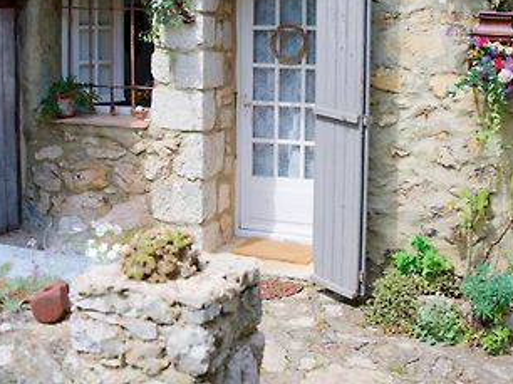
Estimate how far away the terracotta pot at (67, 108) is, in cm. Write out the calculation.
Opposite edges: (65, 95), (65, 118)
Real size ≈ 19.1 cm
Size in pixels = 118 − 95 = 23 px
Focal length ≈ 790 px
Distance from the camera = focal length × real size ÷ size in pixels = 790 × 19.1 ÷ 23 = 656.0 cm
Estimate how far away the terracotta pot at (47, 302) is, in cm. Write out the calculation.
Opposite edges: (51, 282), (51, 324)
Real size ≈ 13.9 cm
Size in pixels = 324 − 282 = 42 px
Distance from the camera = focal length × real size ÷ size in pixels = 790 × 13.9 ÷ 42 = 261.5 cm
